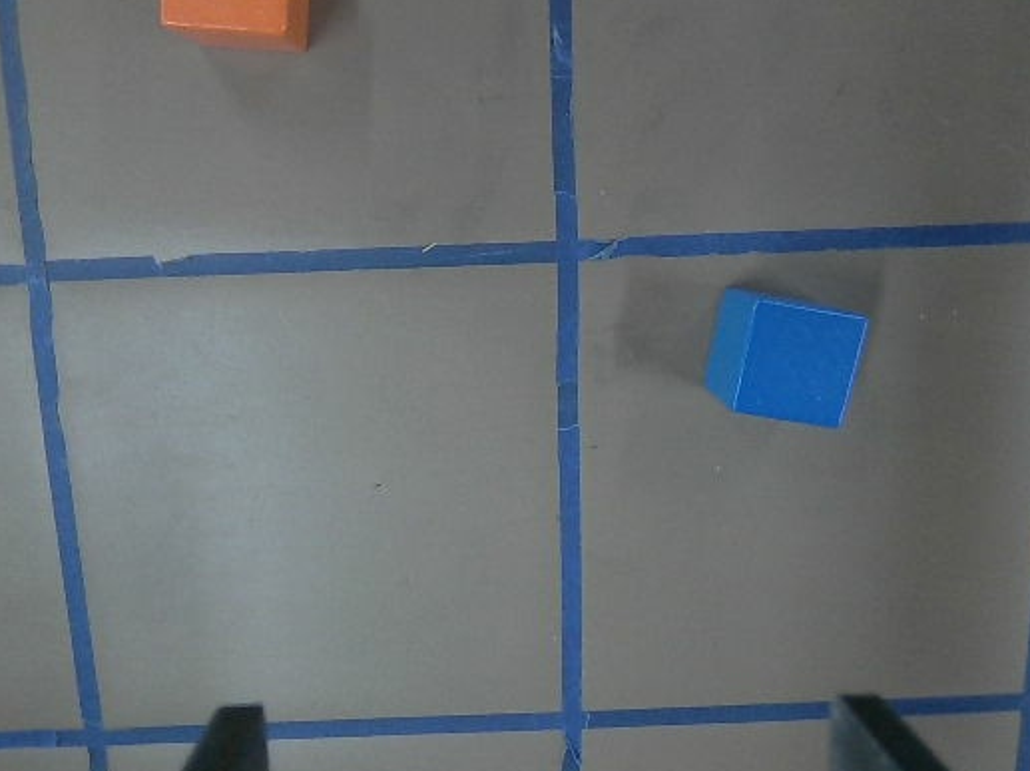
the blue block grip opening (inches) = 2.6
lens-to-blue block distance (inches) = 15.2
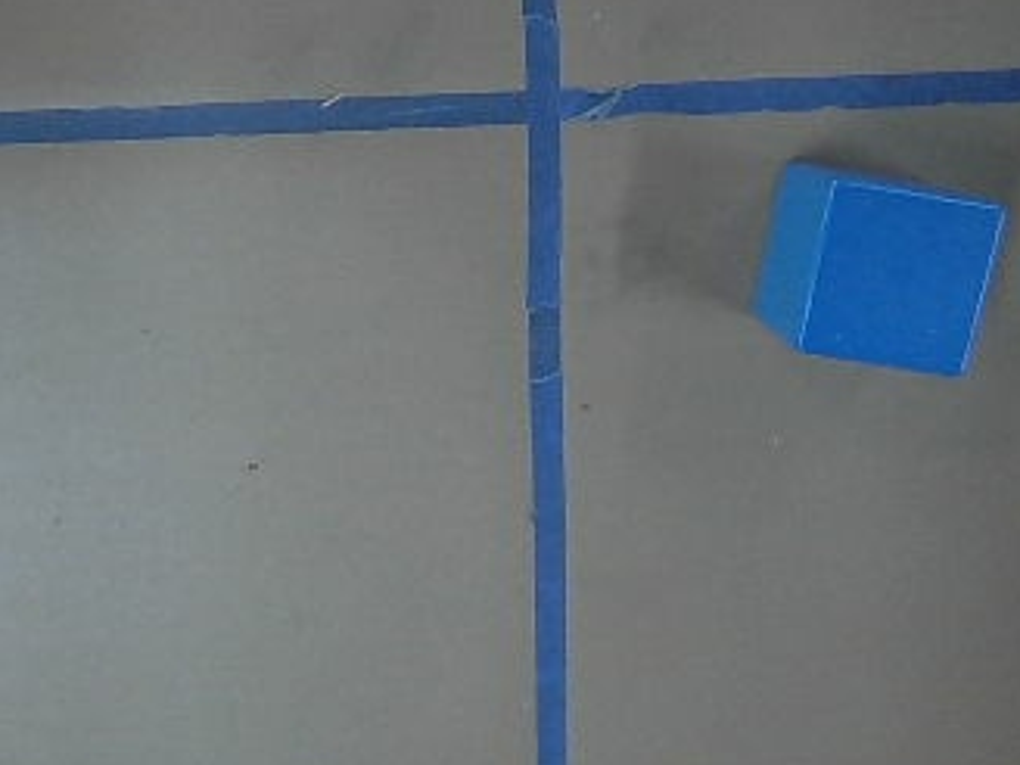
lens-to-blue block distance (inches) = 15.5
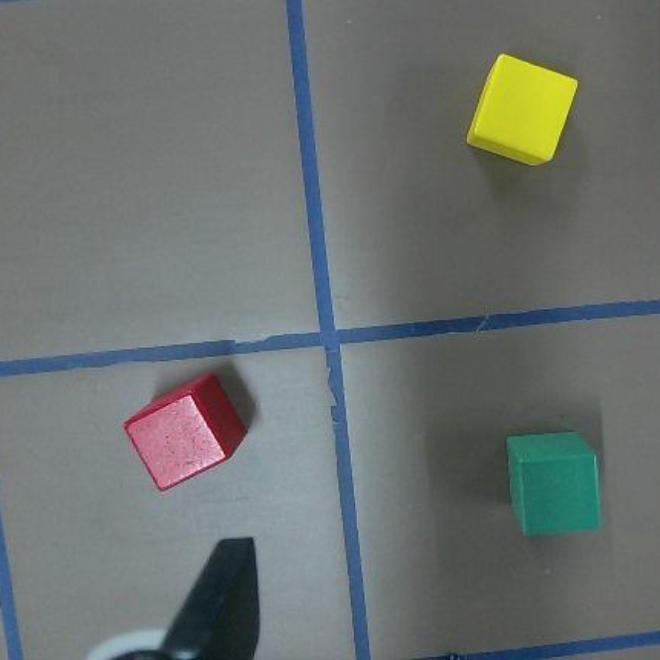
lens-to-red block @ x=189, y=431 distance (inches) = 16.8
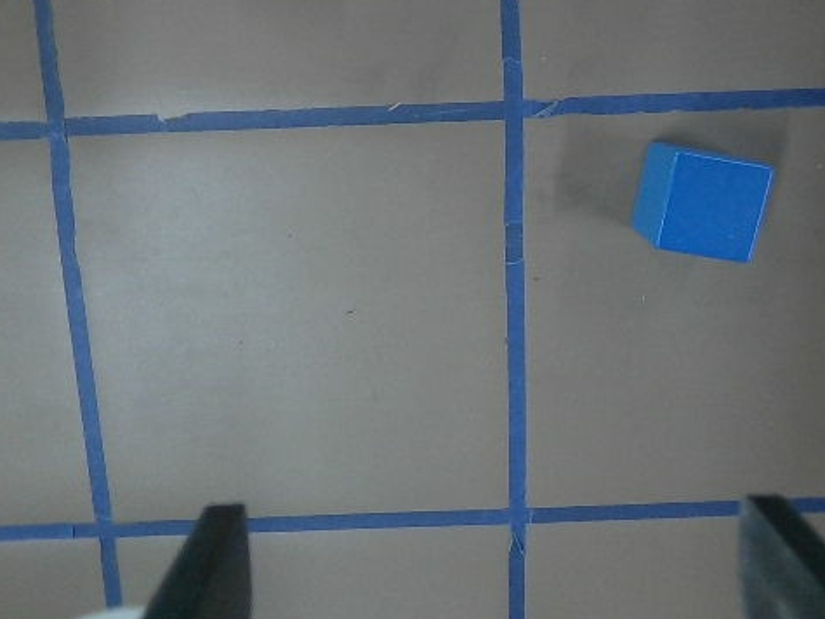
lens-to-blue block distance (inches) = 15.4
